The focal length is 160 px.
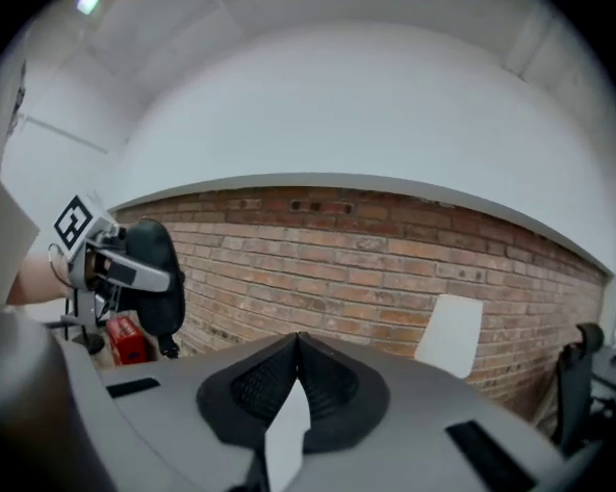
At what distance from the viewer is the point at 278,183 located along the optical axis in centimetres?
53.6

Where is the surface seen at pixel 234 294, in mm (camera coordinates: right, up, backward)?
(-304, -202, -594)

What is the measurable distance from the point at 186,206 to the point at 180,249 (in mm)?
242

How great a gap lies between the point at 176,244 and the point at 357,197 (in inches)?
37.00

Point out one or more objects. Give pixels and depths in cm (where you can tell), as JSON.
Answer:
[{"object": "white chair", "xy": [453, 336]}, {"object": "case", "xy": [161, 312], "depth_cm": 13.9}, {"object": "brick wall", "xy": [385, 267], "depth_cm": 49.1}]

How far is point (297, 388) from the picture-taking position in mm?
396

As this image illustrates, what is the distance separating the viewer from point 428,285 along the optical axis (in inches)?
17.75

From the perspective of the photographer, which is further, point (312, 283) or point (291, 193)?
point (291, 193)

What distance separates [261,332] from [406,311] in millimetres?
533

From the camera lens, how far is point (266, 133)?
492 millimetres

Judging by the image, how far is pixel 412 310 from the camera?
0.45 m

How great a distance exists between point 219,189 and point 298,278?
1.698ft

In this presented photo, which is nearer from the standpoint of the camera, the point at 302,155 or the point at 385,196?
the point at 302,155

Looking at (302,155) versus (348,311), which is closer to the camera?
(302,155)

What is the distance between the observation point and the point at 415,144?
0.38m

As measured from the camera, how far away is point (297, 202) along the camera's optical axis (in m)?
0.59

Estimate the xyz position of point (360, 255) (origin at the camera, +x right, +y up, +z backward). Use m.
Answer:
(0.176, -0.030, -0.514)

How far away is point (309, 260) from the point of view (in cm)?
55.0
